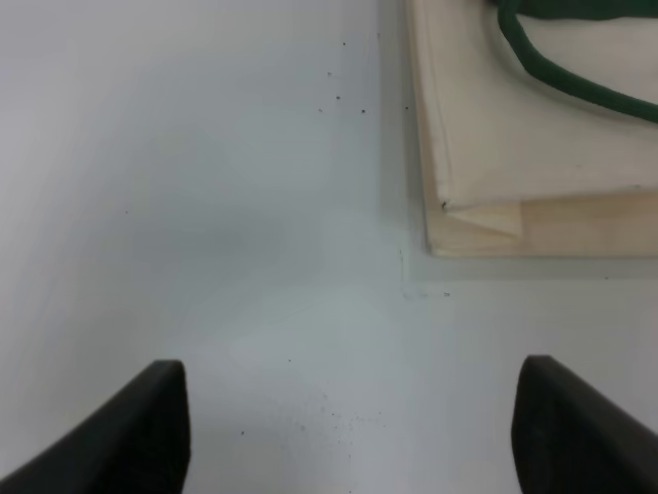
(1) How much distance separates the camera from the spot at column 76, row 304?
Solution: 39.3 centimetres
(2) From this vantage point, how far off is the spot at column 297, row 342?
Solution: 38.1 centimetres
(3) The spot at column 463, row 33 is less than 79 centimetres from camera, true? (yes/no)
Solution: yes
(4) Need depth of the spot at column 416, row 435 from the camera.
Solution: 35.3 centimetres
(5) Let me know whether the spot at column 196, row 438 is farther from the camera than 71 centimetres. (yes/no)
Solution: no
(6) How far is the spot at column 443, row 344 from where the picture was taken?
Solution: 38.2 centimetres
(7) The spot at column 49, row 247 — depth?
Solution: 41.4 centimetres
